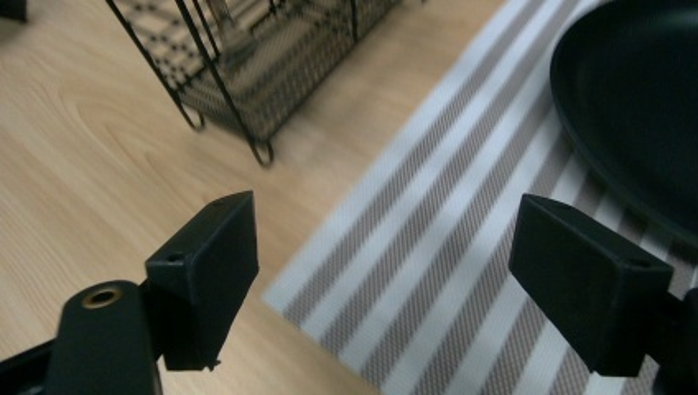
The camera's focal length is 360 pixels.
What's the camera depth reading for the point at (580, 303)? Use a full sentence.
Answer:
Relative to the camera, the point at (580, 303) sits at a depth of 7.5 centimeters.
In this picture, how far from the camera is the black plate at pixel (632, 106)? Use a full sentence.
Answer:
The camera sees the black plate at pixel (632, 106) at a depth of 21.0 centimeters.
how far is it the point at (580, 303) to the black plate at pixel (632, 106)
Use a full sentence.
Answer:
The straight-line distance between the point at (580, 303) and the black plate at pixel (632, 106) is 19.6 centimeters.
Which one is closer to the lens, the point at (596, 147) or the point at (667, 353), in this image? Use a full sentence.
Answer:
Of the point at (596, 147) and the point at (667, 353), the shallower in depth is the point at (667, 353).
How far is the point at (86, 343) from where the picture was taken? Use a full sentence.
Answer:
Measured from the camera, the point at (86, 343) is 5.1 centimeters away.
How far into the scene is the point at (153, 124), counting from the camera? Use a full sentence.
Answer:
In this image, the depth of the point at (153, 124) is roughly 25.3 centimeters.
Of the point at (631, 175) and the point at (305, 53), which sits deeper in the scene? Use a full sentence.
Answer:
Comparing the point at (631, 175) with the point at (305, 53), the object at greater depth is the point at (305, 53).
